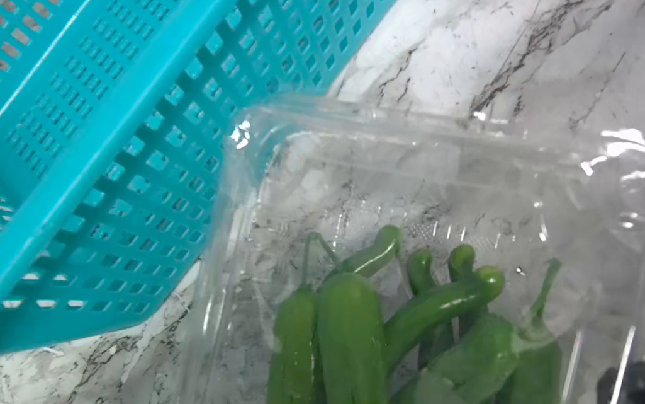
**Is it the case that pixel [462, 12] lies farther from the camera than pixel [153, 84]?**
yes

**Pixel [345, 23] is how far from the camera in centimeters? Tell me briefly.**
Looks like 20.4 centimetres.

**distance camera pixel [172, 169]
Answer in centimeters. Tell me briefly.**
Around 17.1 centimetres.

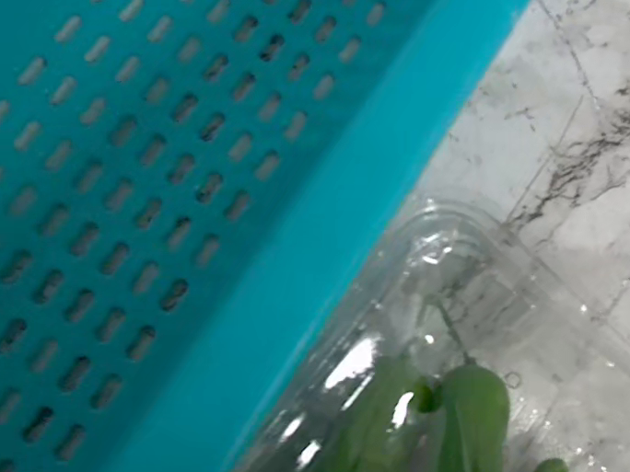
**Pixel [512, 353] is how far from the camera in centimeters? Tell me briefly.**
Looks like 18.6 centimetres.

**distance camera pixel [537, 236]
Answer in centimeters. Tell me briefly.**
Around 19.3 centimetres.

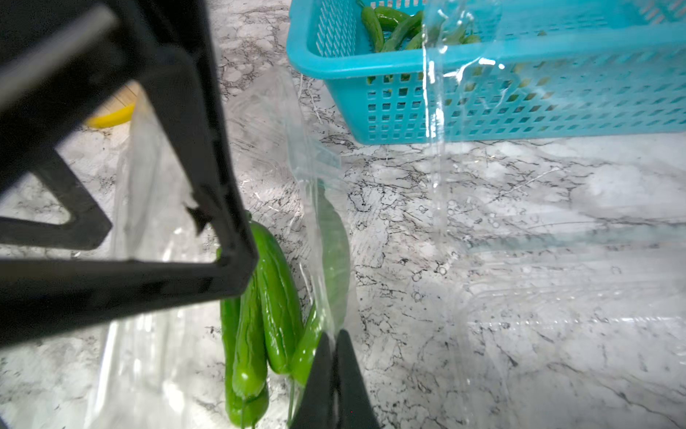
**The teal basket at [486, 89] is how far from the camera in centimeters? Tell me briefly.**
Looks like 16.6 centimetres.

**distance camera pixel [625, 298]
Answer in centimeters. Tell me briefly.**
Around 17.1 centimetres.

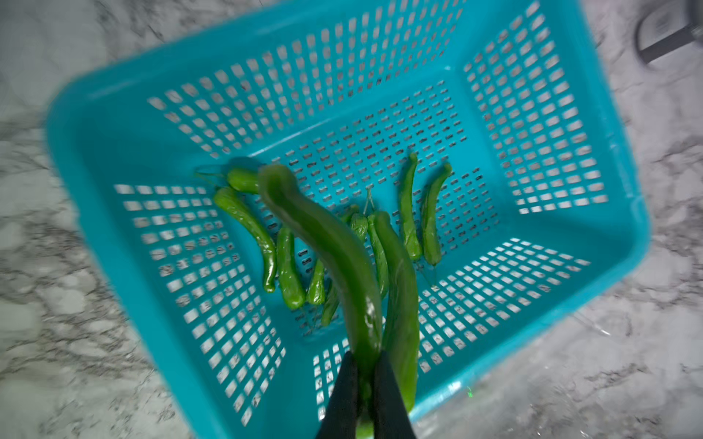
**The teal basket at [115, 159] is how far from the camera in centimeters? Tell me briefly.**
Looks like 14.6 centimetres.

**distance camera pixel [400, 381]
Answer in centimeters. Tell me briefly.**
Around 9.8 centimetres.

